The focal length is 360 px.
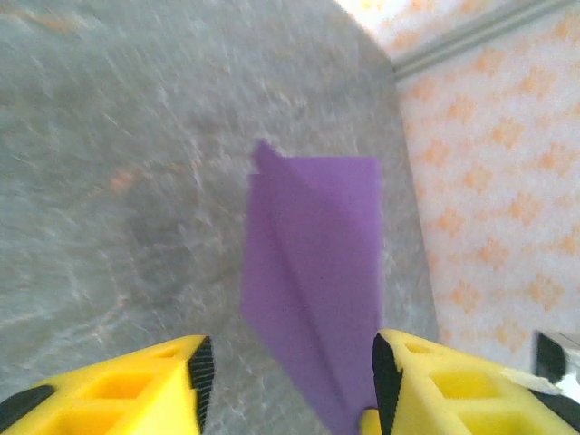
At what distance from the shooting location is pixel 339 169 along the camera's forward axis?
0.21 meters

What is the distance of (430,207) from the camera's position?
70.8 centimetres

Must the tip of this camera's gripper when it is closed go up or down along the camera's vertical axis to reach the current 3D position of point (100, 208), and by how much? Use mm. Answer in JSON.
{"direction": "up", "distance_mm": 40}

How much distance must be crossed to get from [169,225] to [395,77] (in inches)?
25.09

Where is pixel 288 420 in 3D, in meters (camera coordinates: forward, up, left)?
(0.298, -0.170, -0.003)

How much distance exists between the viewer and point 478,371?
0.223 ft

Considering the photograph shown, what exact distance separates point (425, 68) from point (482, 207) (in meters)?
0.31

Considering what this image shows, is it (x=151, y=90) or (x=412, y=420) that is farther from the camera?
(x=151, y=90)

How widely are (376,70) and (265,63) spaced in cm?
33.9

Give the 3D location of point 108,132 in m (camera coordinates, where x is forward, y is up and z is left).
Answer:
(0.225, 0.054, 0.113)

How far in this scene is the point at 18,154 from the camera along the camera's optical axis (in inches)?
7.26

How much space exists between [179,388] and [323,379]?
0.15m

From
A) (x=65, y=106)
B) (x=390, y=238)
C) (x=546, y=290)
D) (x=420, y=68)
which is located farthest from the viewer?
(x=420, y=68)

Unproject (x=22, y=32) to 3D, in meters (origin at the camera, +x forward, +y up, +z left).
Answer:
(0.198, 0.104, 0.147)

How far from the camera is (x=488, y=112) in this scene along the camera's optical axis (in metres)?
0.66

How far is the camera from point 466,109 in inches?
26.80

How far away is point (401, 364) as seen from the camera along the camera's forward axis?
2.78 inches

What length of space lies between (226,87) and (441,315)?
1.869 feet

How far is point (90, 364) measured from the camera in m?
0.19

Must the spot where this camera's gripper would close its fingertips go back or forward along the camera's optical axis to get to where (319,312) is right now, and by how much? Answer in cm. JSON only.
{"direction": "forward", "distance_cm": 10.9}

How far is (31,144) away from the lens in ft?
0.62

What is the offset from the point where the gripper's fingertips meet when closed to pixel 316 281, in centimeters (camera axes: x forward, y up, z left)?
(11.0, -0.1, -1.7)

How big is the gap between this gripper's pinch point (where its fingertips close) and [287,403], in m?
0.24

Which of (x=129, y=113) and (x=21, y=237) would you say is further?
(x=129, y=113)

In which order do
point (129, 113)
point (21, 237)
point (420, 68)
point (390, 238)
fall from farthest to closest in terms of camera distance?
point (420, 68) > point (390, 238) > point (129, 113) > point (21, 237)

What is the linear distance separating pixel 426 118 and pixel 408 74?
0.335 feet

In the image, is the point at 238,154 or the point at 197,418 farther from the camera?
the point at 238,154
